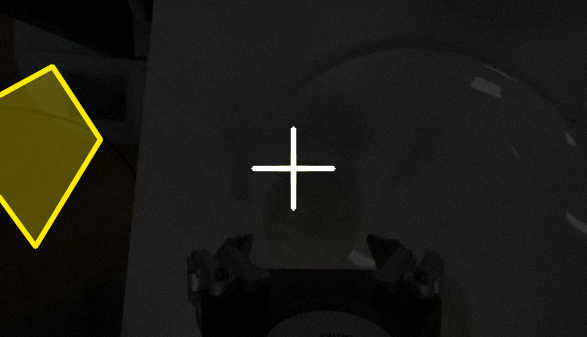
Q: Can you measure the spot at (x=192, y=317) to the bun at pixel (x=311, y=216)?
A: 148 mm.
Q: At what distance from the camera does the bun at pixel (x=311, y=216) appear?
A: 268 mm.
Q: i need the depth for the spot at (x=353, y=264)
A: 276 mm.
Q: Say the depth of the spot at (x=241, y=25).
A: 283 mm.
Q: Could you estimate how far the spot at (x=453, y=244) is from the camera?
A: 273 mm.
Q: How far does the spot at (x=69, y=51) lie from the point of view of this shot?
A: 791 mm.
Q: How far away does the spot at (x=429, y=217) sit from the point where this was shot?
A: 274 mm.
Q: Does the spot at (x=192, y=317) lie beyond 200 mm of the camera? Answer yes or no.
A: Yes.
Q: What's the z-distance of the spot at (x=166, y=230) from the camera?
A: 281 mm.
